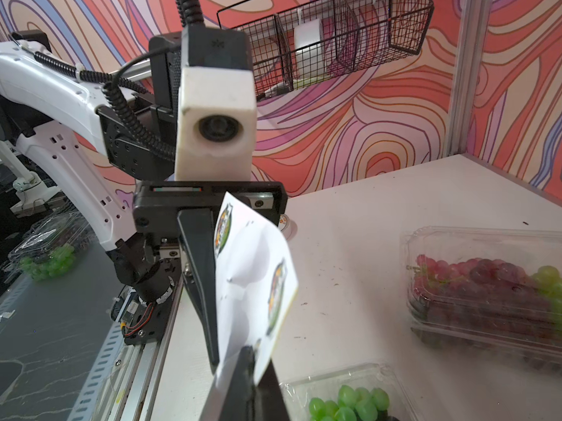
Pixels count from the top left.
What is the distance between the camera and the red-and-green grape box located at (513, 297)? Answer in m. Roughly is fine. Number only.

0.32

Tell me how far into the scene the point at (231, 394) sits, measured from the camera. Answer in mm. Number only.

69

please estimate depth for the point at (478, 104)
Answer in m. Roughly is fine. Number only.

0.68

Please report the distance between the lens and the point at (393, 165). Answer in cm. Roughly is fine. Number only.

78

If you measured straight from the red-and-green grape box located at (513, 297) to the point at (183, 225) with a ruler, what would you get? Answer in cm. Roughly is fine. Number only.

38

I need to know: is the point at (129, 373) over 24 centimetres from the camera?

Yes.

